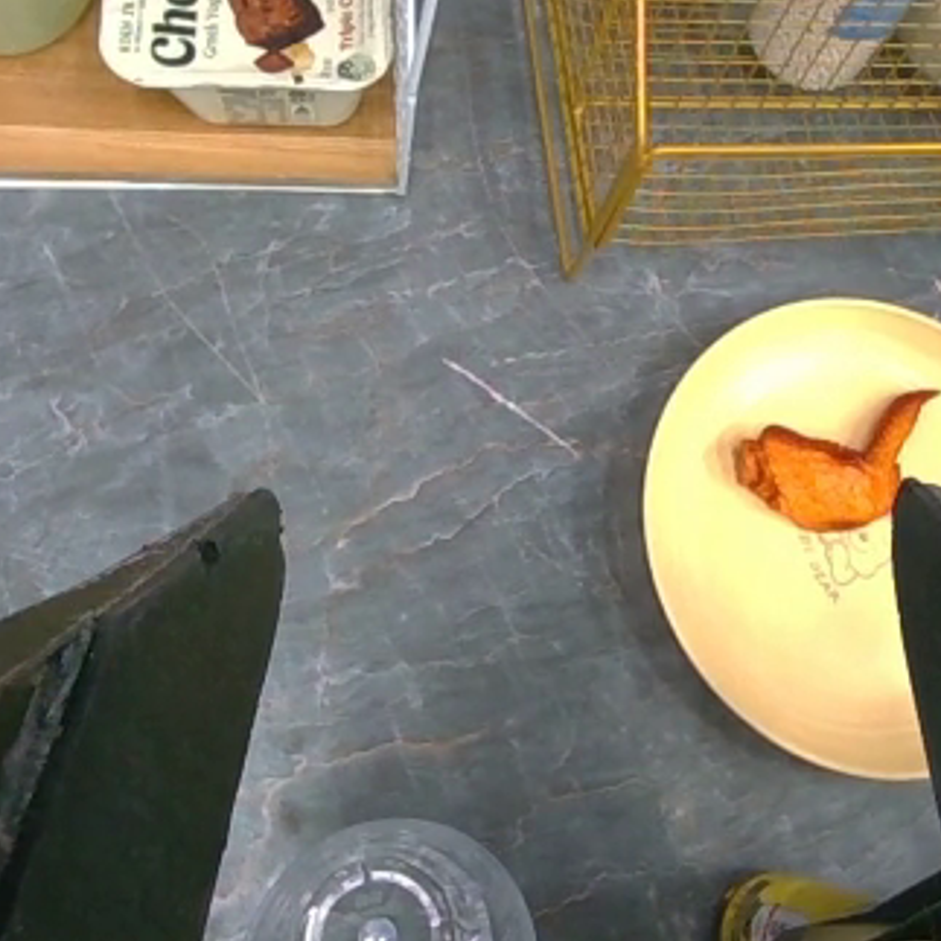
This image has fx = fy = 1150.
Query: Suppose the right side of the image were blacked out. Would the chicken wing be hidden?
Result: Yes
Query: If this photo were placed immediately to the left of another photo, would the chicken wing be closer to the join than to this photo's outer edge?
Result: Yes
